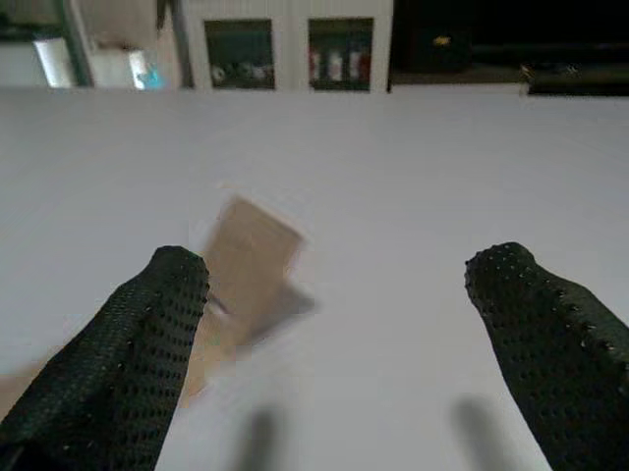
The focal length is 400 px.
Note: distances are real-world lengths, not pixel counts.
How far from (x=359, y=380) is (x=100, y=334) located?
13.8 centimetres

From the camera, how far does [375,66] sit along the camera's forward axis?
1.18m

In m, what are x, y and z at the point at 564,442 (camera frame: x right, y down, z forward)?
(0.043, 0.037, 0.069)

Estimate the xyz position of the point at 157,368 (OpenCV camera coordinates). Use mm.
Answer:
(-29, 26, 73)

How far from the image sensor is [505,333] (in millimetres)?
86

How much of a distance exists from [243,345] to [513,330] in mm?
150

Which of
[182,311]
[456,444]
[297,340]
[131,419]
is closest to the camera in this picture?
[131,419]

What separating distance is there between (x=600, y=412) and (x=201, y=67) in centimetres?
127.1

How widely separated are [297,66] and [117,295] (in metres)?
1.21

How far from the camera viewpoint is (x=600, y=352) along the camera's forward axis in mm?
62

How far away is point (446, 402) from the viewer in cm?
16.5

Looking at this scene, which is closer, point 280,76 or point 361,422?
point 361,422

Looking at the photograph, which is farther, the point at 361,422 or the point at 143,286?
the point at 361,422

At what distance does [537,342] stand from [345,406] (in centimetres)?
11.3

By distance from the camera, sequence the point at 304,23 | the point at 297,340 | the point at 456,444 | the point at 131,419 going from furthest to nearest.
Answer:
the point at 304,23
the point at 297,340
the point at 456,444
the point at 131,419

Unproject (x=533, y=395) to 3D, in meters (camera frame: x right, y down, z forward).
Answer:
(0.042, 0.032, 0.077)

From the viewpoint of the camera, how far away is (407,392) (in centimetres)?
17.1

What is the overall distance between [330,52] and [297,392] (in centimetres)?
118.4

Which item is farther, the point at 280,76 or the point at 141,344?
the point at 280,76

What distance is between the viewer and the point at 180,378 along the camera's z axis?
8.3 centimetres

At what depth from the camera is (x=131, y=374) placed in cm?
6.4

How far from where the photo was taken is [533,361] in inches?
3.03

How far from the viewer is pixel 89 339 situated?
0.06 metres
